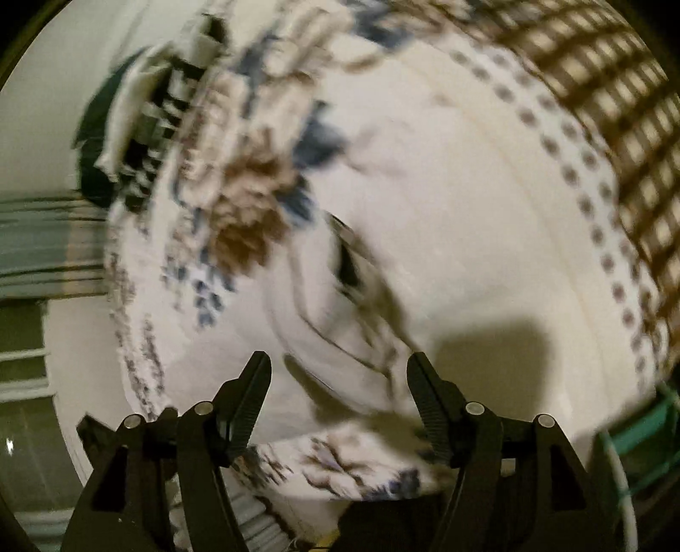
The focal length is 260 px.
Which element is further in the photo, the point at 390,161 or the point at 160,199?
the point at 160,199

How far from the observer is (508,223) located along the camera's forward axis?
4.82 inches

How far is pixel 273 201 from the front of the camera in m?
0.222

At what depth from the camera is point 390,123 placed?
0.512 ft

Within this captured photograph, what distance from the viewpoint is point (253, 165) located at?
0.238m

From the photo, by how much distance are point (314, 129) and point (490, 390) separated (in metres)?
0.233

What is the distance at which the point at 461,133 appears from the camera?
13.1 cm

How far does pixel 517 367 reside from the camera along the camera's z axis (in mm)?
123

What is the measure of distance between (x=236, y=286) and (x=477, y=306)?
22.3cm

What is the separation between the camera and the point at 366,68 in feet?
0.530

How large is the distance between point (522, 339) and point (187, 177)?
17.92 inches

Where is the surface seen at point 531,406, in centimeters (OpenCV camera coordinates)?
(11.9, 7.3, 11.7)

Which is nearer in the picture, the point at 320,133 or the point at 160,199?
the point at 320,133

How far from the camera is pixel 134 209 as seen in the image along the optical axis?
51.4 cm

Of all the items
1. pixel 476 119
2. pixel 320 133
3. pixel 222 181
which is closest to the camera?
pixel 476 119

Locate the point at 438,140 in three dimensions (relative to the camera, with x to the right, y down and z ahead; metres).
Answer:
(0.065, -0.095, 0.140)

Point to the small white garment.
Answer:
[344, 305]

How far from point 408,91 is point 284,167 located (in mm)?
125
